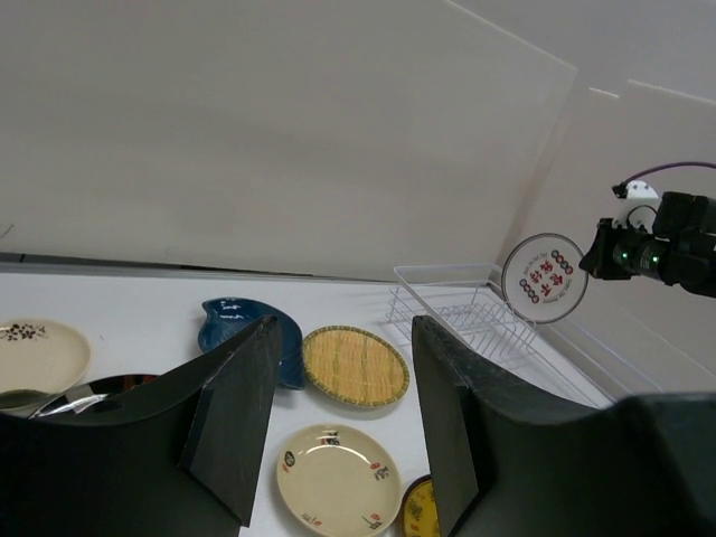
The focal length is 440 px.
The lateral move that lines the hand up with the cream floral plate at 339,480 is 20 millimeters to the left.
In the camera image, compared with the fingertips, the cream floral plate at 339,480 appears lower.
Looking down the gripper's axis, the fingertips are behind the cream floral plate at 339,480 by 55 millimeters.
